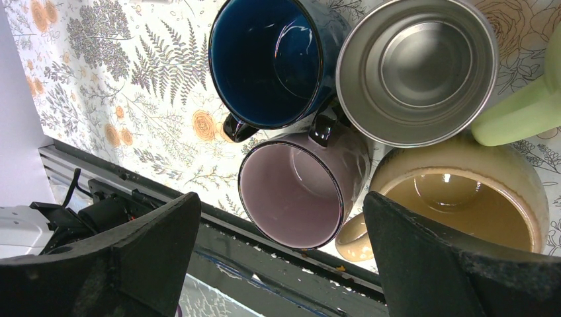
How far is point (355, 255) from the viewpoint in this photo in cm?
21.1

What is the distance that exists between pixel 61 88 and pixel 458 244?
626 millimetres

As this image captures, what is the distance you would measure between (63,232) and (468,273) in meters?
0.511

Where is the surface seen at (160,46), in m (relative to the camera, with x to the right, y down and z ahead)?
(-0.149, -0.140, 0.344)

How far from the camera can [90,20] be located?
394 millimetres

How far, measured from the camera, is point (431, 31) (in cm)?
20.4

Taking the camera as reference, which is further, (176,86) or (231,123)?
(176,86)

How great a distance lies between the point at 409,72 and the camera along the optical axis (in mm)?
220

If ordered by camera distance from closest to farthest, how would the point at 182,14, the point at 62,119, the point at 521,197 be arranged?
the point at 521,197, the point at 182,14, the point at 62,119

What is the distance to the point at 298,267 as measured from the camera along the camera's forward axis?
1.160ft

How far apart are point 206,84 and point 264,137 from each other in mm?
93

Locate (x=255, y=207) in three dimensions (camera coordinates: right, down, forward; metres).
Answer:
(-0.023, 0.038, 0.239)

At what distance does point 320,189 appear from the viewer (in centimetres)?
27.0

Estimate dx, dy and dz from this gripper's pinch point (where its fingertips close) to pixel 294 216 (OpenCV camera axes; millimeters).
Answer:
(10, 29, 98)

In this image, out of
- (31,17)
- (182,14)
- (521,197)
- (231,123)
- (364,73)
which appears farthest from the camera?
(31,17)

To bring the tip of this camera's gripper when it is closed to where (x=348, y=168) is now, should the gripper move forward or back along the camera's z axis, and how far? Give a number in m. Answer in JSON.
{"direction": "forward", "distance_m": 0.054}

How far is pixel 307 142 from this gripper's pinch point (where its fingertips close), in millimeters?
58

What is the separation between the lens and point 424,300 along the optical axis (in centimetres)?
8.5

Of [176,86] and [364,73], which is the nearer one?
[364,73]

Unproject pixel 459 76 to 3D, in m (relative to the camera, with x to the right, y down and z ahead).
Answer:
(0.127, -0.062, 0.204)

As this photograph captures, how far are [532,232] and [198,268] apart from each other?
44.1 cm

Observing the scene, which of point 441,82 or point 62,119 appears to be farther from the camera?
point 62,119

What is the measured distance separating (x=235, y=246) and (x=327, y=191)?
0.198 m

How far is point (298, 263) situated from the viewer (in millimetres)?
353

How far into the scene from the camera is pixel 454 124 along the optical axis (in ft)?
0.494

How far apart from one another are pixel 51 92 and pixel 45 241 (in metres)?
0.287

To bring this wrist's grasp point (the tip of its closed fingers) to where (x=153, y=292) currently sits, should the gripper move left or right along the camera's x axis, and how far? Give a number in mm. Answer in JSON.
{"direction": "left", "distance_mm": 43}
